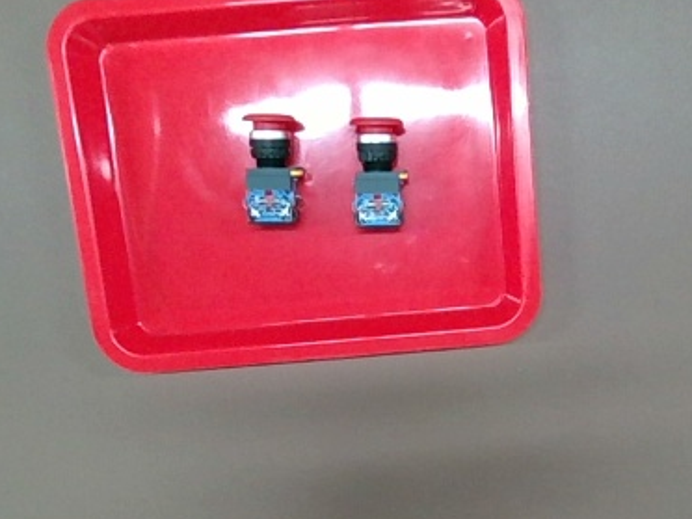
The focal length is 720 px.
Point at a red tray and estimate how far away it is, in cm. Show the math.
Position in the image: (162, 75)
Opposite edges: (72, 188), (530, 153)
Apparent size = √((530 - 72)² + (188 - 153)²) = 459 px
Physical size ≈ 32.9 cm
Distance from the camera = focal length · physical size / apparent size = 720 · 32.9 / 459 = 51.6 cm
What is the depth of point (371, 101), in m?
0.534
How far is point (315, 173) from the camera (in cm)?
54.2
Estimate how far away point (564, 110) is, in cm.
54.0
